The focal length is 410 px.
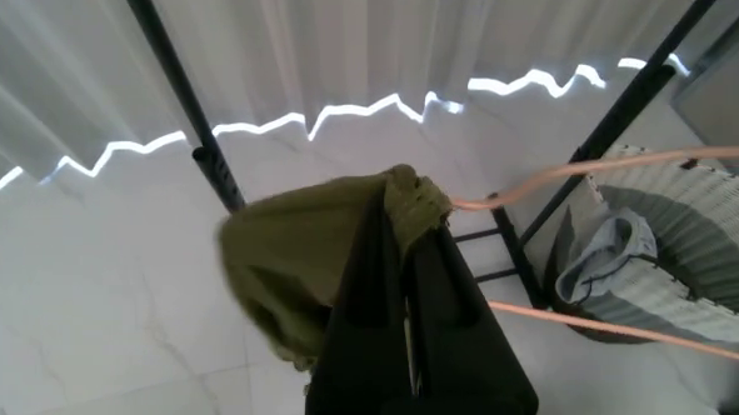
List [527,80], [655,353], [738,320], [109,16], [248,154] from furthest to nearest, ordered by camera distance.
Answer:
[527,80]
[248,154]
[655,353]
[109,16]
[738,320]

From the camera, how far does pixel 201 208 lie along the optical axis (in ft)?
4.453

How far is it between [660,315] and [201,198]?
1.333 m

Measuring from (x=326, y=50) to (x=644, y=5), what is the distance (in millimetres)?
1118

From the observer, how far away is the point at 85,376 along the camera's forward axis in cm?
109.2

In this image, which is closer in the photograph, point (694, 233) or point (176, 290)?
point (694, 233)

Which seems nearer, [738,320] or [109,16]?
[738,320]

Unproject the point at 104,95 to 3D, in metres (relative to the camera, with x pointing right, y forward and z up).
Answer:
(-0.843, 1.263, 0.357)

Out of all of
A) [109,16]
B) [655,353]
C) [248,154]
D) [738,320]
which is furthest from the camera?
[248,154]

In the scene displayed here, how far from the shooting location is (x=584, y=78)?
1.692 meters

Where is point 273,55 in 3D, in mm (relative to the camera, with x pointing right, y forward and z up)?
(-307, 1290, 487)

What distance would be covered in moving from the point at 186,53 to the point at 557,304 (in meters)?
1.310

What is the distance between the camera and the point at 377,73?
144.2 cm

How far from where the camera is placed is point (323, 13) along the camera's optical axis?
120.1 cm

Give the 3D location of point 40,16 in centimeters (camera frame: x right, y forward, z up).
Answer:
(-83.8, 100.9, 48.7)

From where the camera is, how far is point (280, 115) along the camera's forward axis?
1.513 meters

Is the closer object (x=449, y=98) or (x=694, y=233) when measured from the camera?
(x=694, y=233)

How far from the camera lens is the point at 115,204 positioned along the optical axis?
4.438 ft

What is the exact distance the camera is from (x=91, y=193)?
1.371 m

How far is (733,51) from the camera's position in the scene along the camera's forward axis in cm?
143.4

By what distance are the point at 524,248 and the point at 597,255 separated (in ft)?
1.535

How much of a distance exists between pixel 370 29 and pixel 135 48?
0.684m

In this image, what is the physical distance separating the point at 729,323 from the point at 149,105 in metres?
1.640
